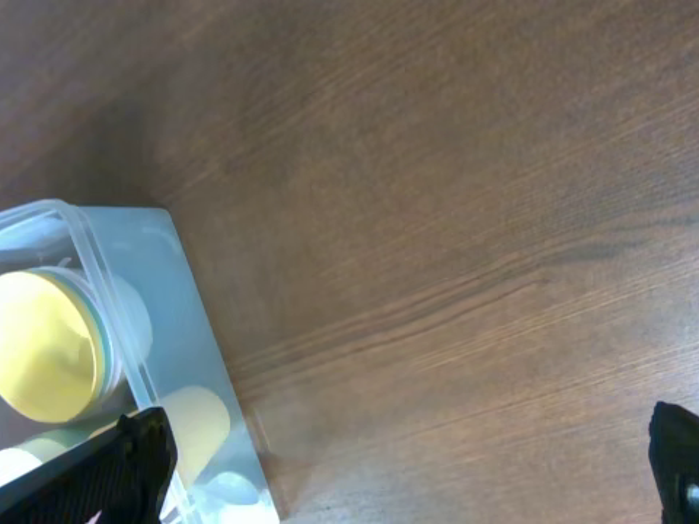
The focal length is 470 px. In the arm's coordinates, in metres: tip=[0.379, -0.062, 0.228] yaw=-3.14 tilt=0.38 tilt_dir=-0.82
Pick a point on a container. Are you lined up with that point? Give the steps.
Container: at (108, 248)
Going straight down, the gripper lands at: (494, 262)
Error right in the image ≈ -0.244 m
Error up in the image ≈ 0.009 m
Image right, in the arm's axes = (cos(yaw), sin(yaw)) = (cos(-3.14), sin(-3.14)) = (-1.000, -0.002)
Image up, in the arm's axes = (-sin(yaw), cos(yaw)) = (0.002, -1.000)
Move = error right · image right + error up · image up = -0.244 · (-1.000, -0.002) + 0.009 · (0.002, -1.000) = (0.244, -0.009) m
Target = tip + move = (0.379, -0.062) + (0.244, -0.009) = (0.623, -0.071) m
Distance to move = √(0.244² + (-0.009)²) = 0.244 m
Lined up (within 0.02 m)? 0.244 ≥ 0.02, so no
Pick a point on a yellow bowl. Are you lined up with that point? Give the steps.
Yellow bowl: at (37, 335)
Going straight down, the gripper lands at: (494, 262)
Error right in the image ≈ -0.336 m
Error up in the image ≈ -0.062 m
Image right, in the arm's axes = (cos(yaw), sin(yaw)) = (cos(-3.14), sin(-3.14)) = (-1.000, -0.002)
Image up, in the arm's axes = (-sin(yaw), cos(yaw)) = (0.002, -1.000)
Move = error right · image right + error up · image up = -0.336 · (-1.000, -0.002) + (-0.062) · (0.002, -1.000) = (0.336, 0.063) m
Target = tip + move = (0.379, -0.062) + (0.336, 0.063) = (0.715, 0.001) m
Distance to move = √(0.336² + 0.063²) = 0.342 m
Lined up (within 0.02 m)? 0.342 ≥ 0.02, so no
